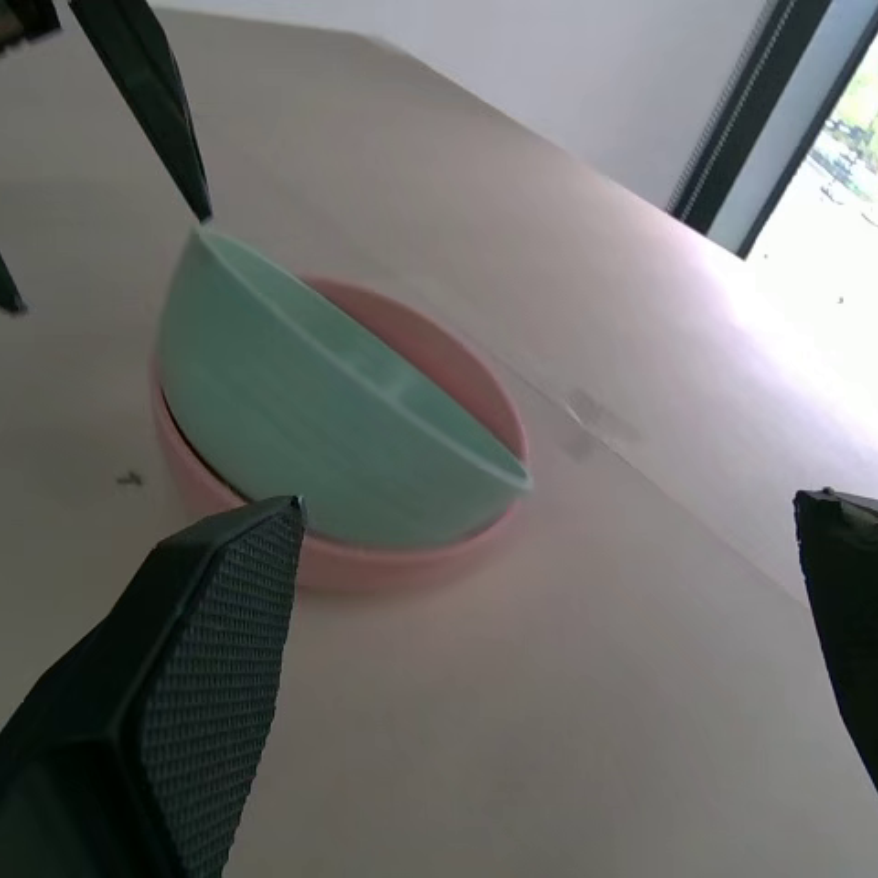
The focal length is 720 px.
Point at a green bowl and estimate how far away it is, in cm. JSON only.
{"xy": [291, 397], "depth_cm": 19.3}
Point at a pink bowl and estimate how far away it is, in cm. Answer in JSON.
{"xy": [331, 566], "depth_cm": 22.2}
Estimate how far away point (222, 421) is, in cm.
20.1
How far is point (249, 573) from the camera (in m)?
0.080
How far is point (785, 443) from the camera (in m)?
0.439
